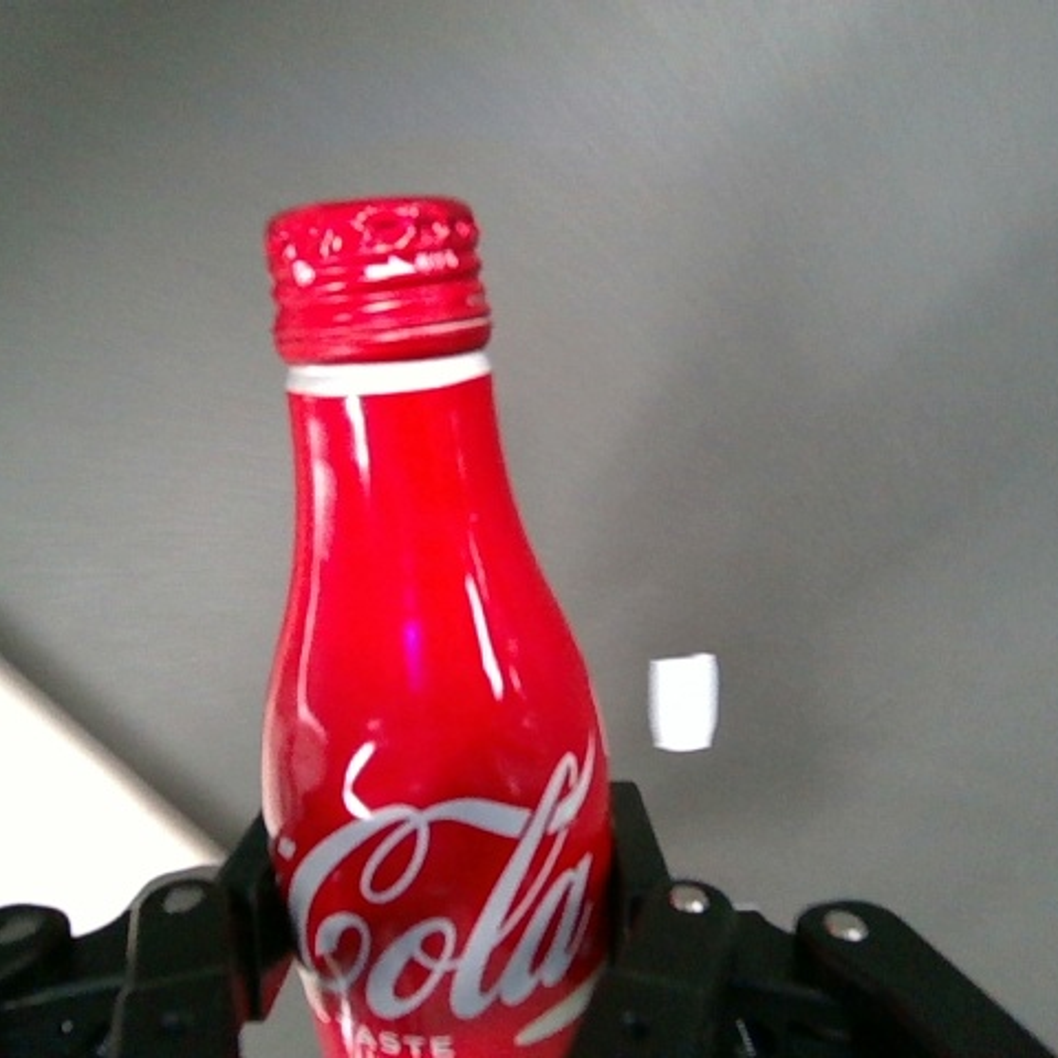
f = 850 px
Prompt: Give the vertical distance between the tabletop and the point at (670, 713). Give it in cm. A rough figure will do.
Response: 0 cm

